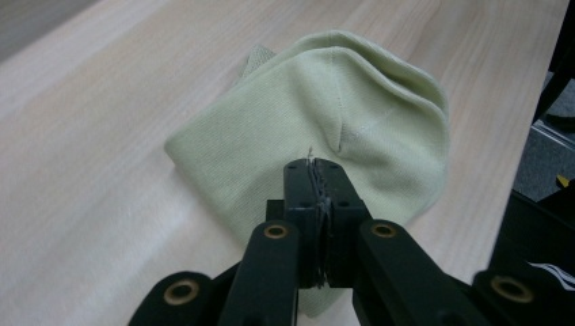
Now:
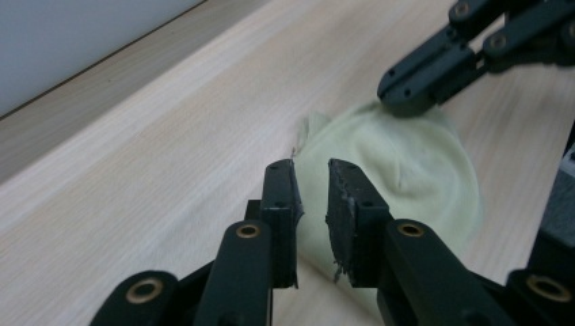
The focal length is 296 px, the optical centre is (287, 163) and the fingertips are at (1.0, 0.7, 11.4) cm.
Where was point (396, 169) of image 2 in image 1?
[338, 128]
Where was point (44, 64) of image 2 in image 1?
out of view
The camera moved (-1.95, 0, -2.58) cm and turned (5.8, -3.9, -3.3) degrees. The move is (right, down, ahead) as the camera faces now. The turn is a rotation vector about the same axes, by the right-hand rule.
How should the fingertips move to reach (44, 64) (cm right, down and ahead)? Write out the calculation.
In image 1: out of view, so can't triangulate
Depth ≈ 14.1 cm
Right of the camera ≈ -11.8 cm
Down from the camera ≈ -4.8 cm
Offset = (right, down, depth) - fingertips = (-11.8, -4.8, 14.1) - (1.0, 0.7, 11.4) = (-12.8, -5.5, 2.7) cm
Between the fingers? no
